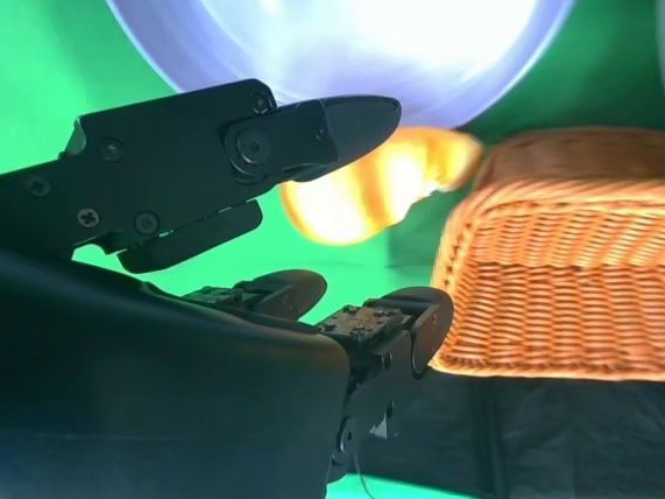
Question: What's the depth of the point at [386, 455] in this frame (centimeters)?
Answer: 75.9 cm

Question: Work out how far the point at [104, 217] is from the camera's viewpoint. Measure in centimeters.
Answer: 7.0 cm

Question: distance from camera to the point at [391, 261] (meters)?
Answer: 0.364 m

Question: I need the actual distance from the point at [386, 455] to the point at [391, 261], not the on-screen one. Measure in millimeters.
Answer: 521 mm

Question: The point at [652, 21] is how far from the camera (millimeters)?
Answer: 206 mm

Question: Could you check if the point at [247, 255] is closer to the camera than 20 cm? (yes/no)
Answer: No

